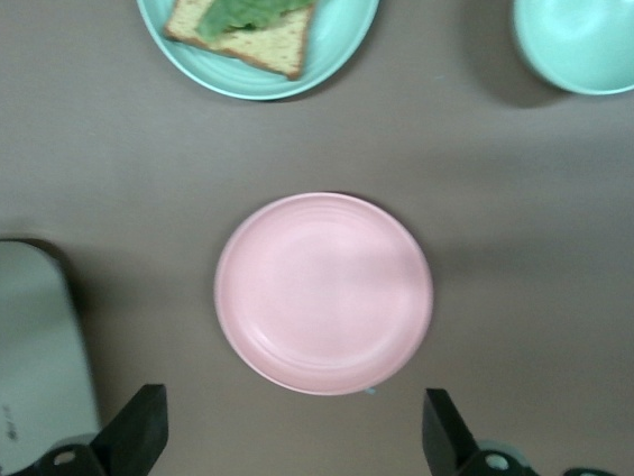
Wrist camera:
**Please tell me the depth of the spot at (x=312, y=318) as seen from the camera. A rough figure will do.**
About 17 inches.

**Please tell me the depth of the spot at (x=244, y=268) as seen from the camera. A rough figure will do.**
About 16 inches.

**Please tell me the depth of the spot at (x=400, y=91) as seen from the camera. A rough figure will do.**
About 15 inches.

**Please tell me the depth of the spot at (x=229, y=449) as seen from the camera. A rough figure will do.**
About 19 inches.

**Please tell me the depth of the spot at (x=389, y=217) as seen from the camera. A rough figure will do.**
About 15 inches.

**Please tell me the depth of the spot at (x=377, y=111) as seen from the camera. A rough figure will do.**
About 15 inches.

